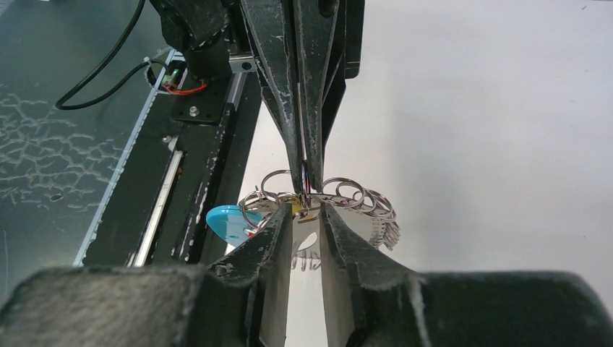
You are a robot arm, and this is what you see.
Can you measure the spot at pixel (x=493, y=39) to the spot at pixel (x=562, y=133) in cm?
19.0

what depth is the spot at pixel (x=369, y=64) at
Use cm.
48.1

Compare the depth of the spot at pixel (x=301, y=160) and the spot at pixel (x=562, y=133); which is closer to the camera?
spot at pixel (x=301, y=160)

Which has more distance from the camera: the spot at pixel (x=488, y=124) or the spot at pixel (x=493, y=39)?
spot at pixel (x=493, y=39)

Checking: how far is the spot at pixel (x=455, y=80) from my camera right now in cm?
46.5

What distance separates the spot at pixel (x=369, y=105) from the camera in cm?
44.5

